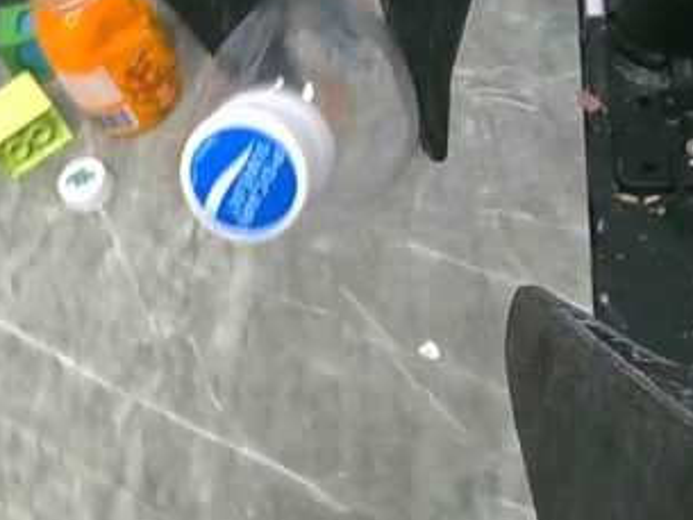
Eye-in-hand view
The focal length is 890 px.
Operator: Numbering them 1 and 2 from the left in this photo, which gets number 1, the blue-and-white cap at <253, 164> or the yellow-green block at <23, 126>?
Robot: the yellow-green block
Operator: If the image's left-right axis were reversed, which side of the orange bottle at <103, 46> would the blue-and-white cap at <253, 164> be on: right or left?
Robot: left
Operator: If a photographer sorted just the blue-and-white cap at <253, 164> and the orange bottle at <103, 46> into near and far layers, would the orange bottle at <103, 46> go in the foreground or the background?
Robot: the background
Operator: A card covers exactly one half of the image, right or left. Which half must it be if the orange bottle at <103, 46> is hidden?
Robot: left
Operator: Using a depth slice that isolates whichever of the blue-and-white cap at <253, 164> and the yellow-green block at <23, 126> is nearer, would the slice exclude the yellow-green block at <23, 126>?
Robot: yes
